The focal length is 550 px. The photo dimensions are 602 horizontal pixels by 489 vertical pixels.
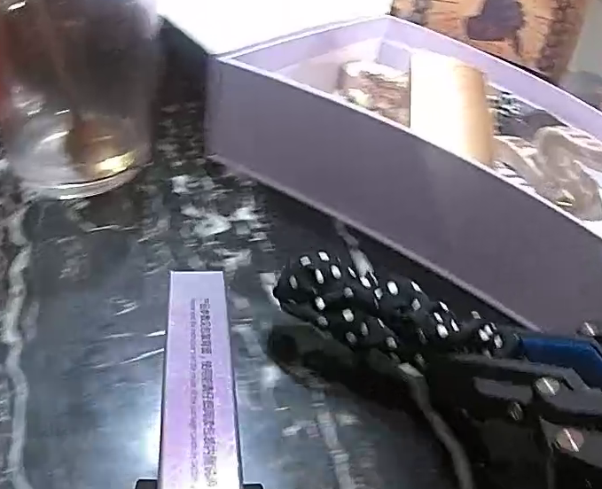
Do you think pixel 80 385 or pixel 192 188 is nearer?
pixel 80 385

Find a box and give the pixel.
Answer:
[201, 432]

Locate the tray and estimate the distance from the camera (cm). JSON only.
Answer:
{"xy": [418, 211], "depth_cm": 24.5}

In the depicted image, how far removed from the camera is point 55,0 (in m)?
0.179

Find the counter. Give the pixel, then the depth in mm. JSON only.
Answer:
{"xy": [37, 379], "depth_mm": 164}

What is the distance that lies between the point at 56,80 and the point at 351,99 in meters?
0.195

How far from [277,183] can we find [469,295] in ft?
0.362

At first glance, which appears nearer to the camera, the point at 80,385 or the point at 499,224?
the point at 80,385

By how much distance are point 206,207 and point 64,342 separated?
102 millimetres

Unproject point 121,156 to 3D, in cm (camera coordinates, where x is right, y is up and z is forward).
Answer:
(-8.3, 4.4, 24.7)

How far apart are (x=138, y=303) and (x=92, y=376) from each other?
0.038m

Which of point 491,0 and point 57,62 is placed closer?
point 57,62

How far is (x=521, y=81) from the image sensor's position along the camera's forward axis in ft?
1.290

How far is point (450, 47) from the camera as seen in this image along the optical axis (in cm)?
41.0

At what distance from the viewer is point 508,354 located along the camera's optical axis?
17.5 cm

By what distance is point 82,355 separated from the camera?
0.577 ft

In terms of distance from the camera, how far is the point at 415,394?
193mm

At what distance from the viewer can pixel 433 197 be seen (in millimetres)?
238

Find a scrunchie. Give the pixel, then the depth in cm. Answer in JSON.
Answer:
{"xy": [383, 313], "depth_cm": 18.1}

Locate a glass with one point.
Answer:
(82, 87)

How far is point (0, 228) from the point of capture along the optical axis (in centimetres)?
22.2

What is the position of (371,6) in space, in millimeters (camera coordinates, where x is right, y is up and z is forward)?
(63, 193, 410)
